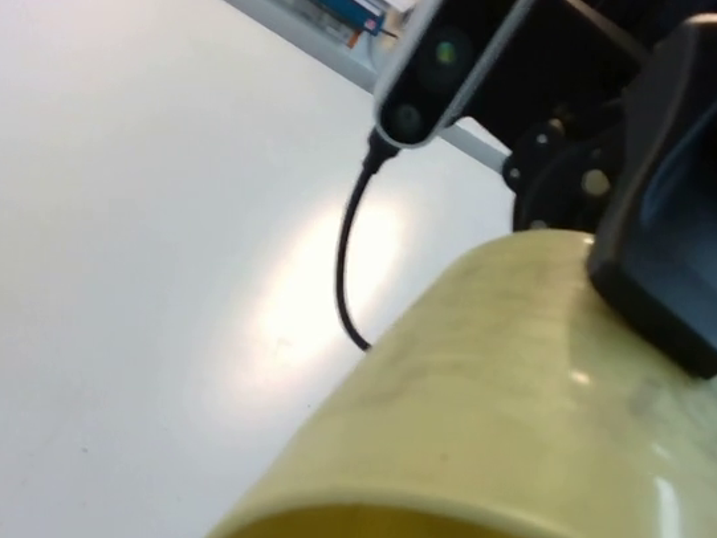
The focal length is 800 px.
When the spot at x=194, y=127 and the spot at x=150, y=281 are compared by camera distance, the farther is the spot at x=194, y=127.
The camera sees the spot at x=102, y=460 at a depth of 0.384 meters.
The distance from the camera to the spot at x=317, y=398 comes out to 0.501 meters.
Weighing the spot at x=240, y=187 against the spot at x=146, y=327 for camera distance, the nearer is the spot at x=146, y=327.
